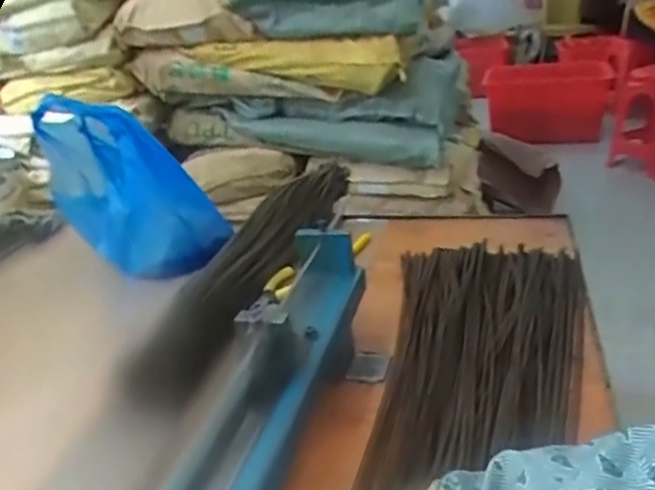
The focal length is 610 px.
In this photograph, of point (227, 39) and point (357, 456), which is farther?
point (227, 39)

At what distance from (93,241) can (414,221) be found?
0.56 meters

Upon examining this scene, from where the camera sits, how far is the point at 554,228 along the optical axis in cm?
100.8

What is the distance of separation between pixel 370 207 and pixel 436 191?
18.8cm

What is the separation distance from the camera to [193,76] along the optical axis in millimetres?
1639

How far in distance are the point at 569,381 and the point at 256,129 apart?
4.072ft

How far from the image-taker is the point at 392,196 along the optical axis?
172.4cm

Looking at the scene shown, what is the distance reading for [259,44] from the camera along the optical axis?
5.106 feet

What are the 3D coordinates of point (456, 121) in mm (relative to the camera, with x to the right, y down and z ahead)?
(388, -374, 1826)

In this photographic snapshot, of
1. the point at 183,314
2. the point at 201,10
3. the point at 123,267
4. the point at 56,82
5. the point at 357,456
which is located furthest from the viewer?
the point at 56,82

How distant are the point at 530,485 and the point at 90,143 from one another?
3.012ft

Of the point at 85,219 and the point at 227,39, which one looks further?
the point at 227,39

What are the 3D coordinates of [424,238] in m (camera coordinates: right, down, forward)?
(0.174, -0.011, 1.081)

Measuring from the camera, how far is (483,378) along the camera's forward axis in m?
0.69

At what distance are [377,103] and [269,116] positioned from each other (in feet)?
1.01

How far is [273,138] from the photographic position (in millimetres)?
1731

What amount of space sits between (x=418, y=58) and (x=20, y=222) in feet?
3.10

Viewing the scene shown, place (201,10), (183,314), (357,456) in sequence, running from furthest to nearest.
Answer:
1. (201,10)
2. (183,314)
3. (357,456)

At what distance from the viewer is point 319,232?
29.39 inches

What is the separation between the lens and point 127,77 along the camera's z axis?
1.67 metres

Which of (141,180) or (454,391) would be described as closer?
(454,391)

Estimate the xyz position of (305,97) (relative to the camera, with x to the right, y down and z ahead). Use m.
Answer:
(-0.058, -0.398, 1.629)

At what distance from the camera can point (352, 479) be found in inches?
23.32
